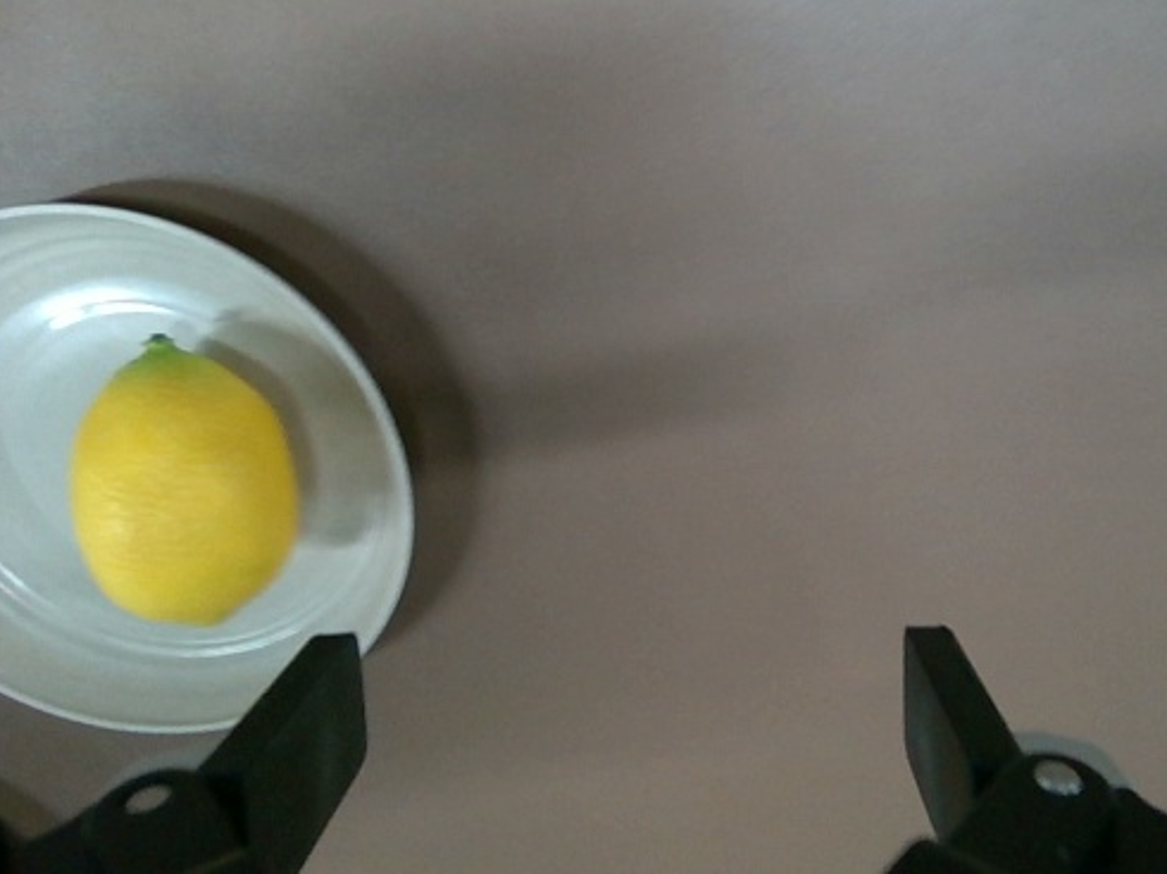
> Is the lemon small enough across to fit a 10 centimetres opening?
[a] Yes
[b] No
[a]
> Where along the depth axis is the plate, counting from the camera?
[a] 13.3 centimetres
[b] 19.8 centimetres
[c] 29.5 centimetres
[c]
